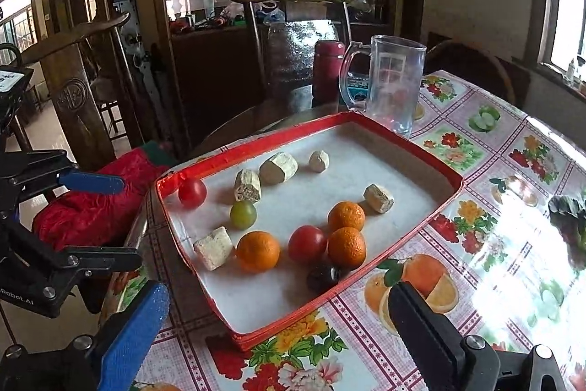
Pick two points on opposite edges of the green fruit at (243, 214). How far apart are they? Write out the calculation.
Actual span: about 2.8 cm
Edges: (243, 200), (243, 229)
Span in the image = 229 - 200 = 29 px
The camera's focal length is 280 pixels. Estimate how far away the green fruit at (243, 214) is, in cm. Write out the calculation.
Depth = focal length * actual span / span in the image = 280 * 2.8 / 29 = 27.0 cm
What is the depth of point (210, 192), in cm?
31.6
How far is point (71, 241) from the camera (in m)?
0.502
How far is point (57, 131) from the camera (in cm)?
196.3
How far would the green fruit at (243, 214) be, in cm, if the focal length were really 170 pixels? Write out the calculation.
Depth = focal length * actual span / span in the image = 170 * 2.8 / 29 = 16.4 cm
